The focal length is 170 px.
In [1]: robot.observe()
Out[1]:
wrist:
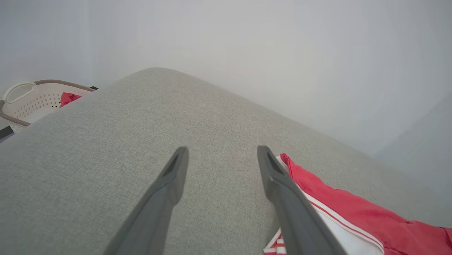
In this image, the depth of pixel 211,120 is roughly 34.2 cm.
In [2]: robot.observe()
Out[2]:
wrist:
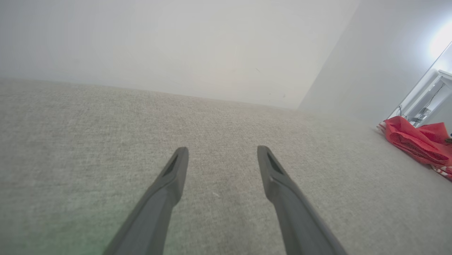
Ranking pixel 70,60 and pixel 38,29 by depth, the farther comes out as pixel 70,60.
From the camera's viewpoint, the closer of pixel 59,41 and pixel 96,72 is pixel 59,41.
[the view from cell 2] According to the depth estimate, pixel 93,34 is 30.4 cm from the camera.
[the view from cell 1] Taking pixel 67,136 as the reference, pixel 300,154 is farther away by 9.1 cm.
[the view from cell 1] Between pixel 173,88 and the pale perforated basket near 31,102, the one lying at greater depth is the pale perforated basket near 31,102.
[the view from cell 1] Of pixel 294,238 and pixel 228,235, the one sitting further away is pixel 228,235.
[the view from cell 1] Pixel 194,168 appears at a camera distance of 25.6 cm.
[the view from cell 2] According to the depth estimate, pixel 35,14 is 25.1 cm from the camera.
